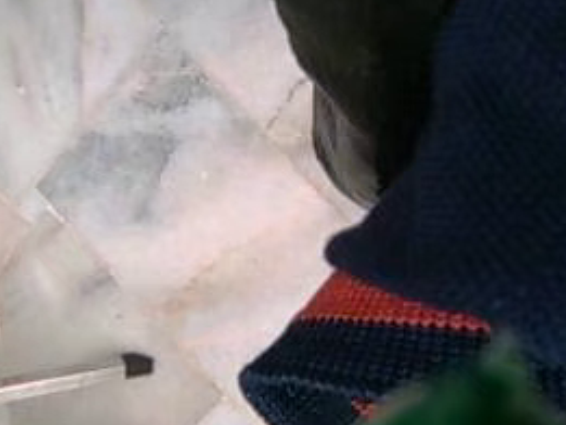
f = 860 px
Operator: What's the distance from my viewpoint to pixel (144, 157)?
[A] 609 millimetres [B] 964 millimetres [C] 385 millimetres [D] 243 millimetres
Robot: B
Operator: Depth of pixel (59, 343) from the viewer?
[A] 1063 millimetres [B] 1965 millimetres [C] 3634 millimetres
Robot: A
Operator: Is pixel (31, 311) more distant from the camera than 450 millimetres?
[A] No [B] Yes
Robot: B
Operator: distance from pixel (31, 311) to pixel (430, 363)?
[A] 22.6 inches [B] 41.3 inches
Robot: B
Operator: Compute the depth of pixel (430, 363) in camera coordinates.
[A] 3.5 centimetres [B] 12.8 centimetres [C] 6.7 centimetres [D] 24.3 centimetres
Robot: C
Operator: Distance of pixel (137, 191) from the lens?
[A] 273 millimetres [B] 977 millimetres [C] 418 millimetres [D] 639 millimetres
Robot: B
